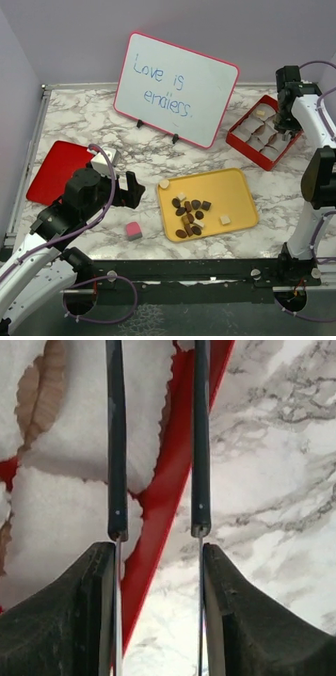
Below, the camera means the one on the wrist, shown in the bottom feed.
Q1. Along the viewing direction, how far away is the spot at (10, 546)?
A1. Roughly 24.2cm.

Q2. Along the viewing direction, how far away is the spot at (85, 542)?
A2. Roughly 26.7cm.

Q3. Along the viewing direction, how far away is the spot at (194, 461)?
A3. Roughly 14.3cm.

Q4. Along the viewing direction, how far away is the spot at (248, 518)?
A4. Roughly 29.6cm.

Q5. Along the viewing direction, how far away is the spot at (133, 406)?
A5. Roughly 24.0cm.

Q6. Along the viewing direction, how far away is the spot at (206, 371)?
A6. Roughly 14.7cm.

